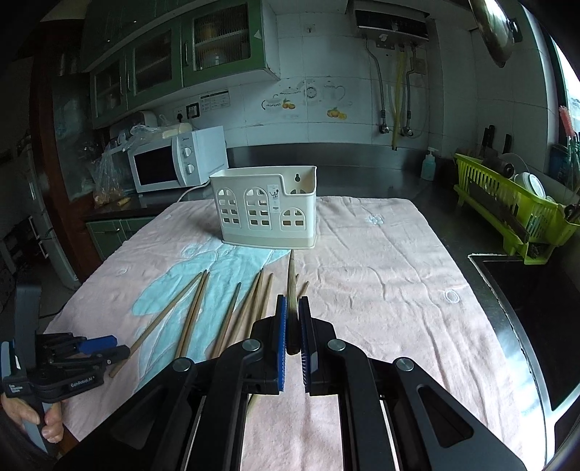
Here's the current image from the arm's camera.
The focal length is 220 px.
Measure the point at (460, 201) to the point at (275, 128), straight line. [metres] Roughly 0.931 metres in a straight line.
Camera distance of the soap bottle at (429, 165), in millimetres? Estimated at 845 millimetres.
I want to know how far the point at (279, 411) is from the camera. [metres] It's 0.179 metres away.
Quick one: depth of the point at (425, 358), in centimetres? Close to 20.6 centimetres.
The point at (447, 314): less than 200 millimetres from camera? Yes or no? No
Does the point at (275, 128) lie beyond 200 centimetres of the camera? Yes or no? No
